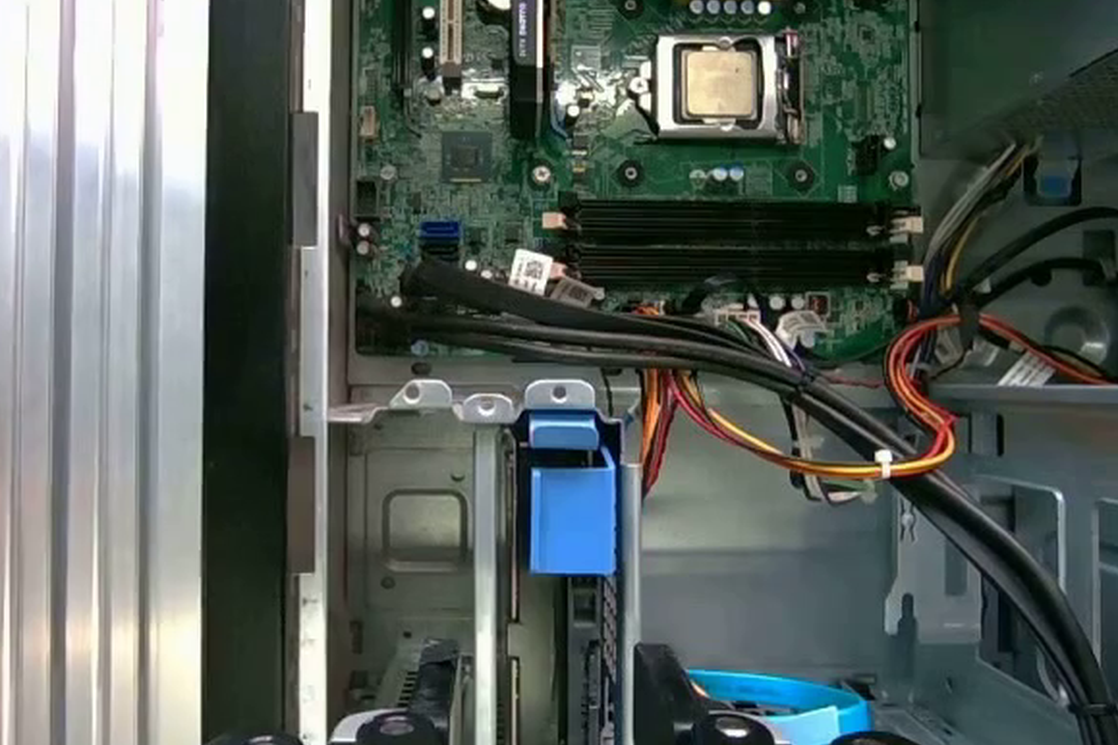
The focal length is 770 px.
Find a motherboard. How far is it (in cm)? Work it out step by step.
Location: (630, 99)
Edge pixels: (358, 127), (910, 127)
Size in pixels = 910 - 358 = 552 px
True size ≈ 24.3 cm
Depth = focal length * true size / size in pixels = 770 * 24.3 / 552 = 33.9 cm
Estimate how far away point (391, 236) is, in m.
0.328
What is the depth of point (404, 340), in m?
0.325
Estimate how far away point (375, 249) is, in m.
0.327
